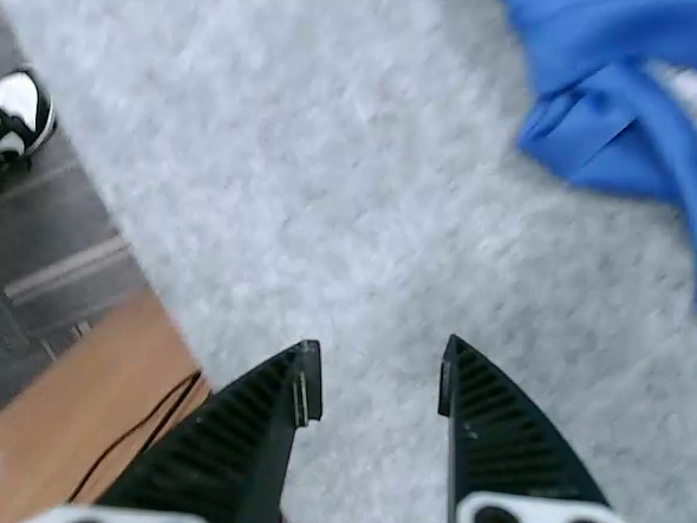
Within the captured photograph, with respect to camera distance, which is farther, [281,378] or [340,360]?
[340,360]

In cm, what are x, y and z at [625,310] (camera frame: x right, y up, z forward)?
(9.3, -1.6, 18.3)

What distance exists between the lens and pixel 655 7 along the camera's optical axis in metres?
0.133

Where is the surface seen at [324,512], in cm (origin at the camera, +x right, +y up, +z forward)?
(-1.0, -10.1, 21.6)

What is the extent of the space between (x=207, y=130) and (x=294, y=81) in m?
0.031

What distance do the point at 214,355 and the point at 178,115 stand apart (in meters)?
0.084

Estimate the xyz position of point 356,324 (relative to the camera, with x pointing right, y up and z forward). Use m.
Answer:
(0.003, -0.022, 0.188)

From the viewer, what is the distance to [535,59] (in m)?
0.148

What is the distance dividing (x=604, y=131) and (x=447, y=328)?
0.078m

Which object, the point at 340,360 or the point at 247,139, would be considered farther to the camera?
the point at 340,360

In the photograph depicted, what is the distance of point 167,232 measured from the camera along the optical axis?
17.8 centimetres

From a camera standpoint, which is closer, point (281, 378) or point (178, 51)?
point (281, 378)

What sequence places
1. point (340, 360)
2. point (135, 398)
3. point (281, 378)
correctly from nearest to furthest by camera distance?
point (281, 378)
point (340, 360)
point (135, 398)

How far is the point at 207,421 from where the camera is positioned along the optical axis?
0.099 metres

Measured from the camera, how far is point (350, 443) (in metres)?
0.204

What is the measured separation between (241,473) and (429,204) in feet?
0.357

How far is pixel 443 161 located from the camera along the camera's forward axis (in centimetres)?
16.8

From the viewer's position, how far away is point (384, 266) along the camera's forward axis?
0.180 metres

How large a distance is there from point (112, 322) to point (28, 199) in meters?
0.224

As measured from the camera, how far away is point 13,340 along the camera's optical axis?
2.849 ft

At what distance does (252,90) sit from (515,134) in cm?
8.1

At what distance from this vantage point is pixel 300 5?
0.154 m

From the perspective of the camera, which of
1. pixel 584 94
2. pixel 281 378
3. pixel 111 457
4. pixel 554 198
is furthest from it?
pixel 111 457
